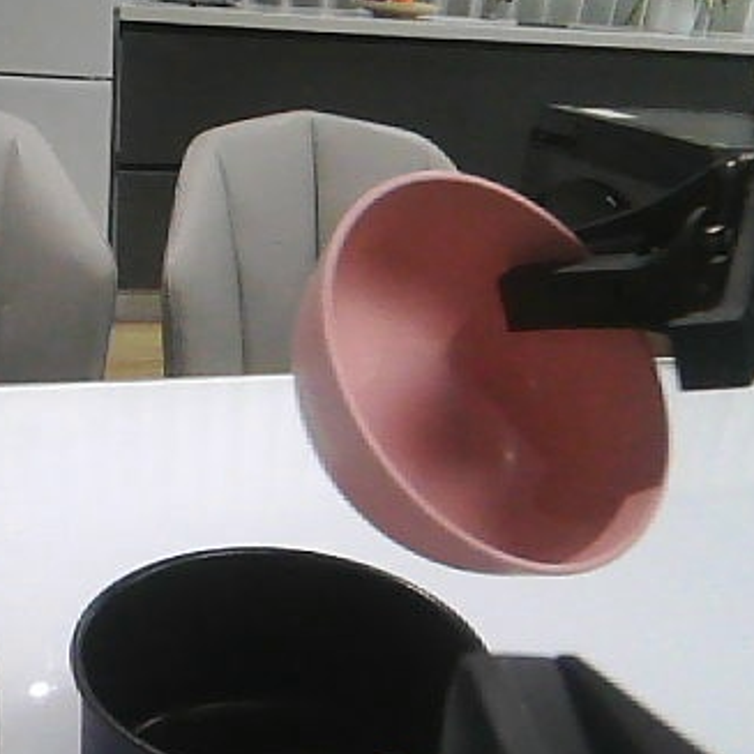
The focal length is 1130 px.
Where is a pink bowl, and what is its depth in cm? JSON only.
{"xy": [506, 453], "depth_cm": 39.4}
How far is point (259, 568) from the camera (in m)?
0.515
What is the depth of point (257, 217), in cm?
139.2
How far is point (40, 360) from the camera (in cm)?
132.9
